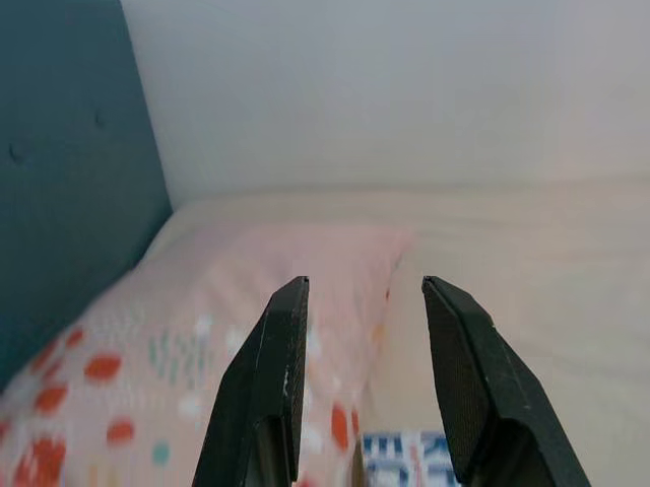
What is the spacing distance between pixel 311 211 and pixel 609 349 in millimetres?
571

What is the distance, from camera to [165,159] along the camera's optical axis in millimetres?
939

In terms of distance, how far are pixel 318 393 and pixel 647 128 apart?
1042 millimetres

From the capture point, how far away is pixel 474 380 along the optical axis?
0.075 meters

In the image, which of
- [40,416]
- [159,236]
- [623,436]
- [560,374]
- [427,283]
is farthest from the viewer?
[159,236]

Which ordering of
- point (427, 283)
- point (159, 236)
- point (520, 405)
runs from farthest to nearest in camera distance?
point (159, 236)
point (427, 283)
point (520, 405)

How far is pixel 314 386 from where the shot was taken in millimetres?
367

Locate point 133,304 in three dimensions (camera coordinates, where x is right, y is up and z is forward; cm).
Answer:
(-19.3, -6.9, 41.4)

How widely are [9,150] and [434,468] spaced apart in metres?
0.589

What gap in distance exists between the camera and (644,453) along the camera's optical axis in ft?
1.354

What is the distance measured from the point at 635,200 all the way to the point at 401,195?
1.683 ft

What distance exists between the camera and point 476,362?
0.247ft

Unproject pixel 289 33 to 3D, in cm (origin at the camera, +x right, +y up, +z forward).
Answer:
(-7.2, 41.7, 84.4)

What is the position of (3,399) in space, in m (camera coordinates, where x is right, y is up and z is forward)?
(-0.275, -0.140, 0.350)

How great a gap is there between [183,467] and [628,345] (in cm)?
56.1

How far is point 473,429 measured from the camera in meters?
0.074

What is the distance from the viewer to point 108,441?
29.0cm

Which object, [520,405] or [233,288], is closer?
[520,405]

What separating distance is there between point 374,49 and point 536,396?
89.8cm

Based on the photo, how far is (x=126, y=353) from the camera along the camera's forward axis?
35.5 cm

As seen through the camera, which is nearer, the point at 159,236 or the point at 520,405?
the point at 520,405

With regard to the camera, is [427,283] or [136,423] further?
[136,423]

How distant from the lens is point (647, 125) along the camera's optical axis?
95.4 centimetres
